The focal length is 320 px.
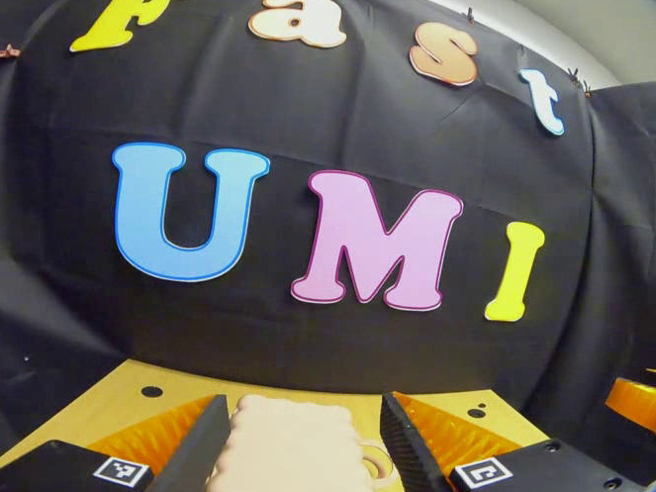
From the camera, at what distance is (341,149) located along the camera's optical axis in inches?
25.61

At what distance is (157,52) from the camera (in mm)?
541

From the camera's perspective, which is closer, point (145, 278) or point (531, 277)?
point (145, 278)

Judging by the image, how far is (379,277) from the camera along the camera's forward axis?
68.8 centimetres

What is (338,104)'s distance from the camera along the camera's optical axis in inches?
25.17

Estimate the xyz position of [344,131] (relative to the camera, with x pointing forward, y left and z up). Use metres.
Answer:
(0.647, -0.038, 0.279)

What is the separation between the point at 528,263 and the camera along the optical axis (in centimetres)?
76.3

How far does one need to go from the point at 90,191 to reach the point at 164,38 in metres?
0.457

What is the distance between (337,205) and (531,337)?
0.742m

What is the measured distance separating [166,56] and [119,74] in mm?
126

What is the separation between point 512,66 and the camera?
0.719m

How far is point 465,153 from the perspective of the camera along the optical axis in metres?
0.701

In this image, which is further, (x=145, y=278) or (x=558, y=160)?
(x=558, y=160)

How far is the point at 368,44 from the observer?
63.8cm

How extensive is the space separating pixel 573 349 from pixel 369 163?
0.946m

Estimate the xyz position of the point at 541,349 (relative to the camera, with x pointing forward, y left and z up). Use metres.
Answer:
(0.811, -0.695, -0.371)
